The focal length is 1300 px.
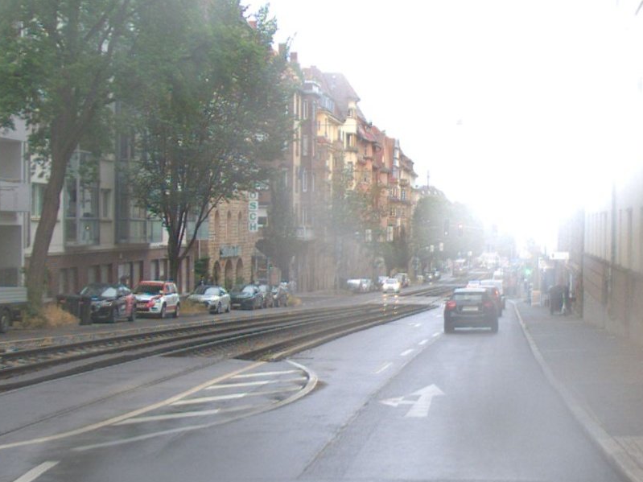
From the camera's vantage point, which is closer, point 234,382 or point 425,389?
point 425,389

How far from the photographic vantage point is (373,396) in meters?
16.3

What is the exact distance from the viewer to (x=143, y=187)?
196 ft

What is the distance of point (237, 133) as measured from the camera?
60.4m

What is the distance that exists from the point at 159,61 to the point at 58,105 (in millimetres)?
3485

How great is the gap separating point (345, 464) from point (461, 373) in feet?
34.1

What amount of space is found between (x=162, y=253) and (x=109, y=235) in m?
9.97

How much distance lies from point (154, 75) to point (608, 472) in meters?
39.1

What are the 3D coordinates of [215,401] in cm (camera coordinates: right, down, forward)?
(-130, 188, 1611)

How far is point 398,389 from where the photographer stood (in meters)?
17.4

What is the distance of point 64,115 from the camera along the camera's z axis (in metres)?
44.4

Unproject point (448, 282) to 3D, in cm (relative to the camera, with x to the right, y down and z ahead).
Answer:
(416, 128, 4235)

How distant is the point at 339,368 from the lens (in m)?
21.5

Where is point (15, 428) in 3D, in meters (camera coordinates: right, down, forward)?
(-2.92, 1.72, 12.67)

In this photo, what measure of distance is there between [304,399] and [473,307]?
26.5m

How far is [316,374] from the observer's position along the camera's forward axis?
66.9 feet

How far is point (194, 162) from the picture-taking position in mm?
63703

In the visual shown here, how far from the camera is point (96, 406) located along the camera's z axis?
14751 mm

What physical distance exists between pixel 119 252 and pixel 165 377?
49.0 meters
